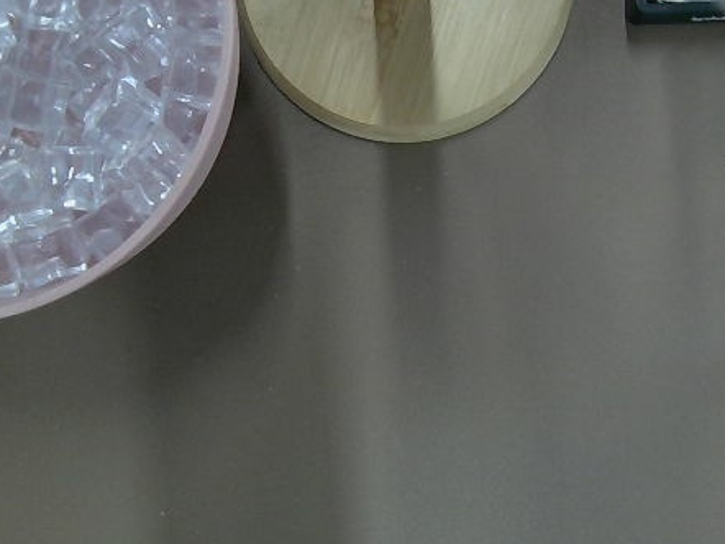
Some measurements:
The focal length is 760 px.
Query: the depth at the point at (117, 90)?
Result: 29 cm
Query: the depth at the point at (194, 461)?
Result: 35 cm
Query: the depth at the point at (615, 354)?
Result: 34 cm
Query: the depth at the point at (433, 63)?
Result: 34 cm
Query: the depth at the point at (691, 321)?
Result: 34 cm
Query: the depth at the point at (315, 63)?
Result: 34 cm
